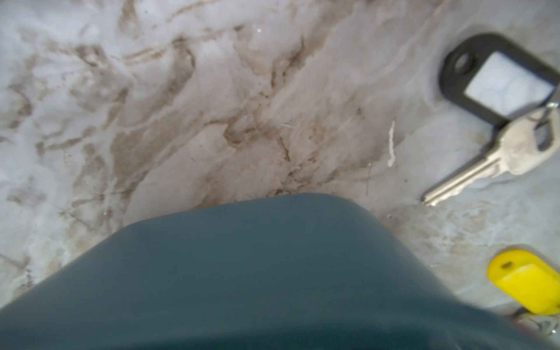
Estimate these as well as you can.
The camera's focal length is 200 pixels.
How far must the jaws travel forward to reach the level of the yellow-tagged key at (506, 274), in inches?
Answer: 0.2 inches
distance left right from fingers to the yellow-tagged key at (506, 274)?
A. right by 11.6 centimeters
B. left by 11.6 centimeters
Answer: A
